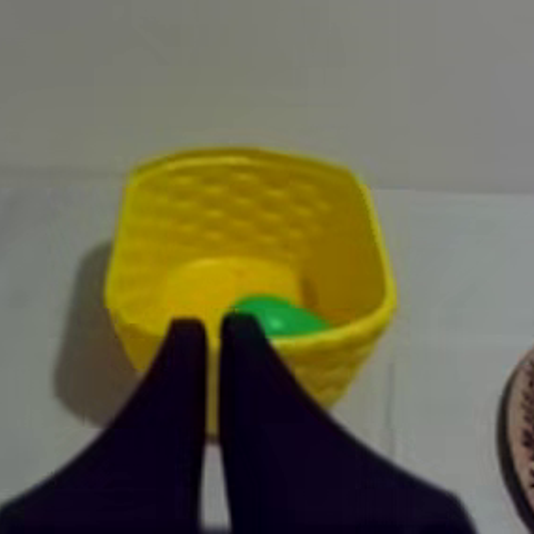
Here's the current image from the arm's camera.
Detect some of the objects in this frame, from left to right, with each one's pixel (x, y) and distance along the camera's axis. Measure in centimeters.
yellow basket: [202, 232], 64.7 cm
green object: [277, 316], 51.9 cm

